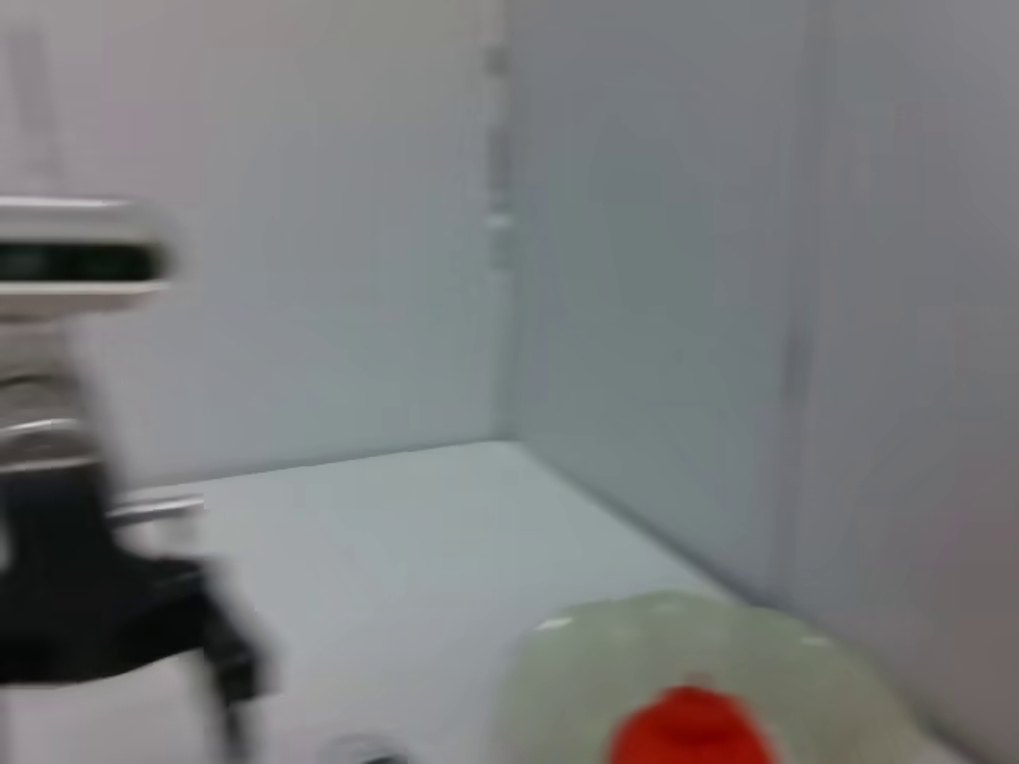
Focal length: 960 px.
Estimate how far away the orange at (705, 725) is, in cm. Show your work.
Actual size ≈ 6.7 cm
Endpoints: (621, 725), (755, 725)
Apparent size = 755 - 621 = 134 px
Depth = focal length · actual size / apparent size = 960 · 6.7 / 134 = 48.0 cm
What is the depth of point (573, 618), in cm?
59.7
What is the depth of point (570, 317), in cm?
88.0
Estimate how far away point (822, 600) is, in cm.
66.1
